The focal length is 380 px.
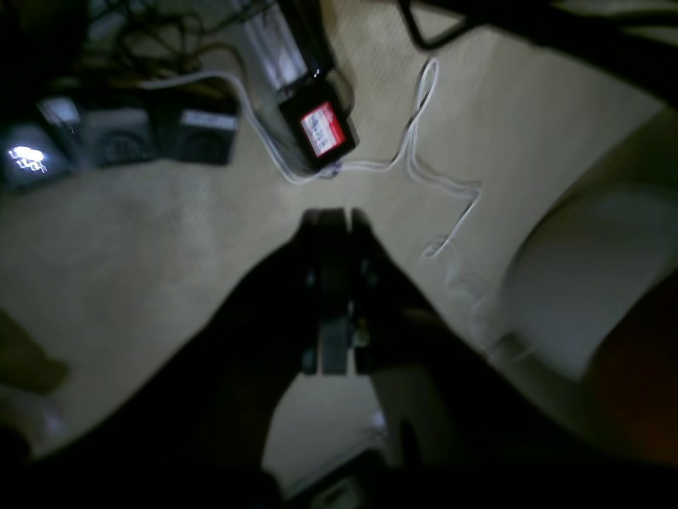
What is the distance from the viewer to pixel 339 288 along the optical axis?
0.094 metres

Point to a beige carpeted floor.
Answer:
(154, 232)

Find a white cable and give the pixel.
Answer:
[411,157]

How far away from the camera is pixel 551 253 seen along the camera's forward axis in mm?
288

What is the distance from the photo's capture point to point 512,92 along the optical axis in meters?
0.228

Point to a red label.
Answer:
(321, 130)

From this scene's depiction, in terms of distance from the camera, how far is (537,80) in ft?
0.752

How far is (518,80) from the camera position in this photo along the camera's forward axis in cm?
22.5
